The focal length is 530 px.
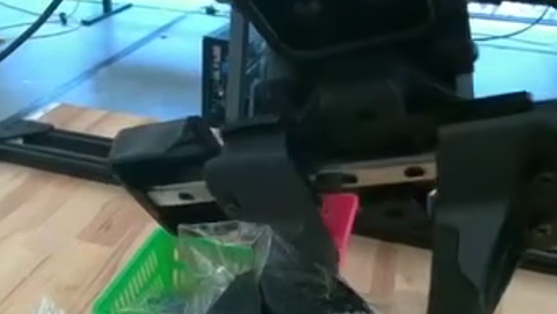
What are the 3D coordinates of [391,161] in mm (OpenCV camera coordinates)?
(34, 2, 169)

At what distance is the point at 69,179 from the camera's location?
1.979ft

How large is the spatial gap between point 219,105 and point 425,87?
2.389m

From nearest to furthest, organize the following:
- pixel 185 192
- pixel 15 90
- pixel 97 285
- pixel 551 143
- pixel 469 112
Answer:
pixel 551 143 < pixel 469 112 < pixel 185 192 < pixel 97 285 < pixel 15 90

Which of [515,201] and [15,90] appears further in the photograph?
[15,90]

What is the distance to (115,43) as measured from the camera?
150.13 inches

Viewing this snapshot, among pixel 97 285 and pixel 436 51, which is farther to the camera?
pixel 97 285

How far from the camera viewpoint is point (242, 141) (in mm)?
168

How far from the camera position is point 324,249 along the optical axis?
0.558ft

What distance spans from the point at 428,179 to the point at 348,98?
0.037 meters

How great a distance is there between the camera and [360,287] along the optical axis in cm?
48.0

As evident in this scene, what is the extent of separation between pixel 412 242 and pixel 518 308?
4.37 inches

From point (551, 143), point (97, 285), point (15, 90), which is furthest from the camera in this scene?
point (15, 90)

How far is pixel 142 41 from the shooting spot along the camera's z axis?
3888 mm

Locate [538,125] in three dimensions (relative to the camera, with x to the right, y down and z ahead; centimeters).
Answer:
(6.1, -0.7, 13.4)

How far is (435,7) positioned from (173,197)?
0.105 meters

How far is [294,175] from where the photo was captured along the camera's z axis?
0.157m

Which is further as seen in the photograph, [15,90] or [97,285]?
[15,90]

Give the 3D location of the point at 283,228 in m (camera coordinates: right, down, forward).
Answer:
(0.001, 0.022, 0.165)

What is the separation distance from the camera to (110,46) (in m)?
3.733

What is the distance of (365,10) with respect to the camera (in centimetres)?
14.8

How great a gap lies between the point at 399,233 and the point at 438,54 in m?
0.401

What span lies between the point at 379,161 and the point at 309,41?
1.68 inches
